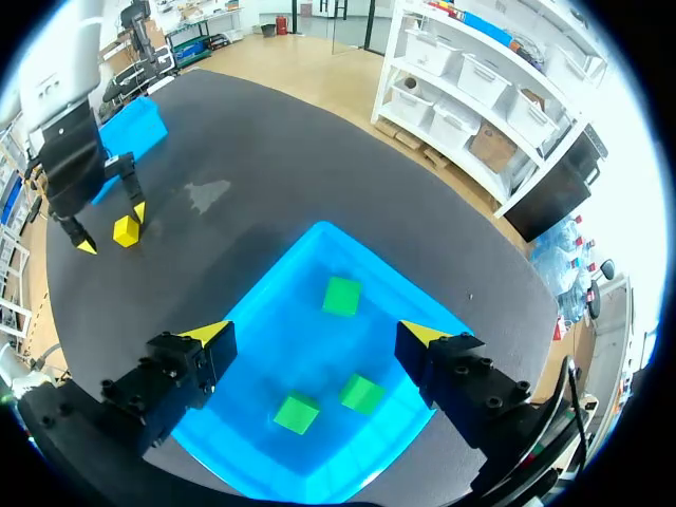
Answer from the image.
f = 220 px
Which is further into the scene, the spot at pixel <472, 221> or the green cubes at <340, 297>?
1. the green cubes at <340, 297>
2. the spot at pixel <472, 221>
2
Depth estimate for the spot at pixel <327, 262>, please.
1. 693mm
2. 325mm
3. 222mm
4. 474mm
3
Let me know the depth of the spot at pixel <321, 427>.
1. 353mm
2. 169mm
2
